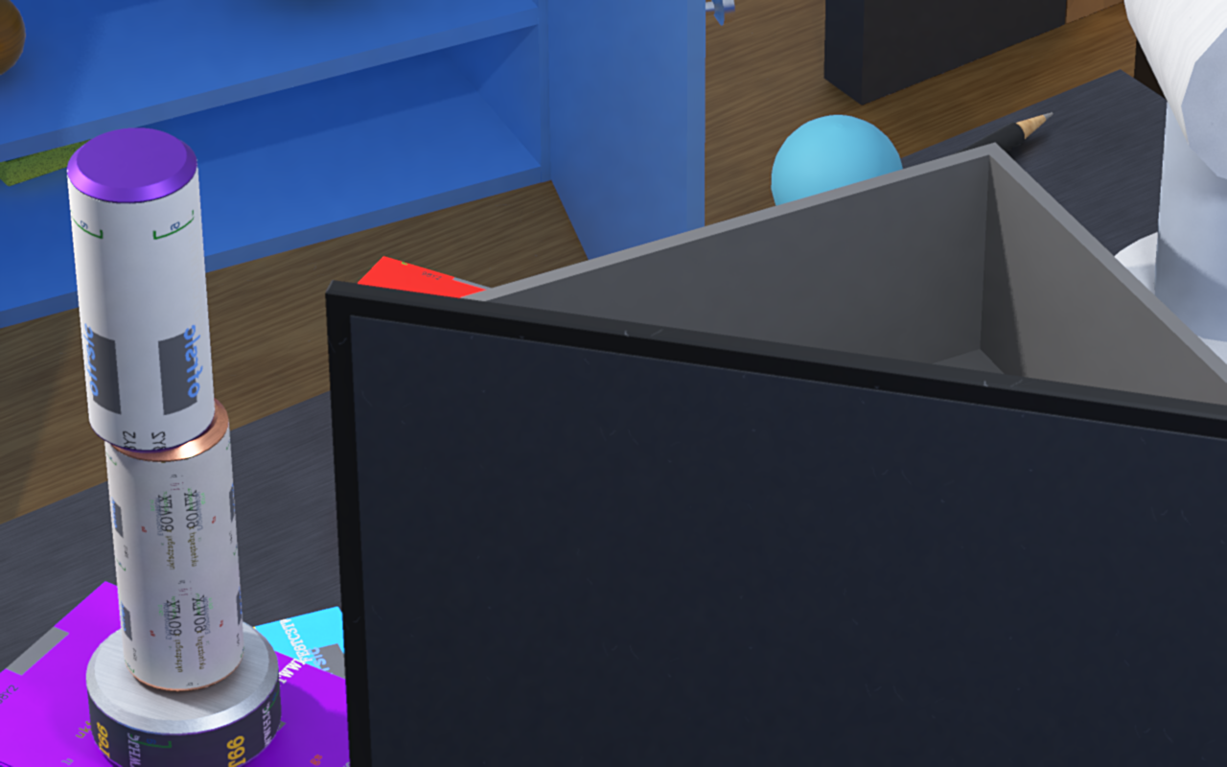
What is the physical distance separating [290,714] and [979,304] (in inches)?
17.79

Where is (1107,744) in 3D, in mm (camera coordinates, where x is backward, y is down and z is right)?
(-1662, 127, 174)

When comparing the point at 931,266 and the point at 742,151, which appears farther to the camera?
the point at 742,151

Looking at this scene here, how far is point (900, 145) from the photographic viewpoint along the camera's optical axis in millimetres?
4137

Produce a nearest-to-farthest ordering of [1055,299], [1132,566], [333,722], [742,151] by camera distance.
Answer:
[1132,566] → [333,722] → [1055,299] → [742,151]

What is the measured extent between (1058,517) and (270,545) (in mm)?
717

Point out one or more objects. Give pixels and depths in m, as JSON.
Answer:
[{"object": "can", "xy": [177, 560], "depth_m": 2.019}]

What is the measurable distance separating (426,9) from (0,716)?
1940 mm

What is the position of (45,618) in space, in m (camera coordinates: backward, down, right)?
(-2.208, 0.110, -0.266)

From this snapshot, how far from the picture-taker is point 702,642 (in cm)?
168.2

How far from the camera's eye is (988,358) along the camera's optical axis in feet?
7.765

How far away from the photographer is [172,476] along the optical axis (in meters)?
1.992

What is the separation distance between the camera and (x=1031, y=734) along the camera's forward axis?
1.668m

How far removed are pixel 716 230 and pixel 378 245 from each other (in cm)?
178.2

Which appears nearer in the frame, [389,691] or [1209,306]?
[389,691]

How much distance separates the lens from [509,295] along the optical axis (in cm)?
221.1

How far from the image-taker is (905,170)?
7.525 feet

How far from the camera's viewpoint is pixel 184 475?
78.48 inches
